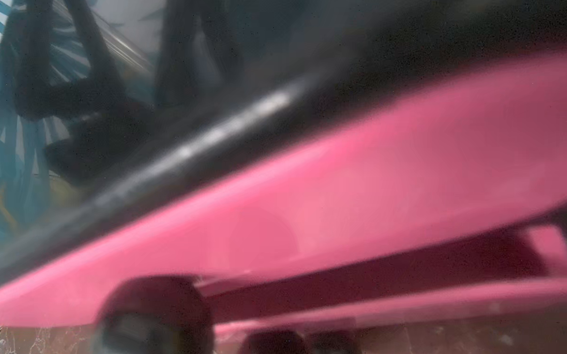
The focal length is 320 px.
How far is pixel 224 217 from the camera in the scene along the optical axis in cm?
4.5

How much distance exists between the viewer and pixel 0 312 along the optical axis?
7.7 centimetres

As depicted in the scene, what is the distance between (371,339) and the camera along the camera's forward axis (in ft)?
0.623

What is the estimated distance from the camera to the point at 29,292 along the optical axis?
6.4 cm

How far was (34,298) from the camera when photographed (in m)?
0.068

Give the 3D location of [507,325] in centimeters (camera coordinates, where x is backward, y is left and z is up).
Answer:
(-16.9, -10.4, -6.7)

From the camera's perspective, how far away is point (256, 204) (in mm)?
43

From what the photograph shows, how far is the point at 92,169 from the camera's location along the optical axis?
0.160ft

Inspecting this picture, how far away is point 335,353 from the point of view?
0.511ft

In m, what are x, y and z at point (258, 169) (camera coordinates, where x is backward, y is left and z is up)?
(-0.041, 0.004, 0.001)

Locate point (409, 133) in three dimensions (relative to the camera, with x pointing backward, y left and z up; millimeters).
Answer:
(-39, -13, 4)

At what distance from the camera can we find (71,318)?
0.283 ft
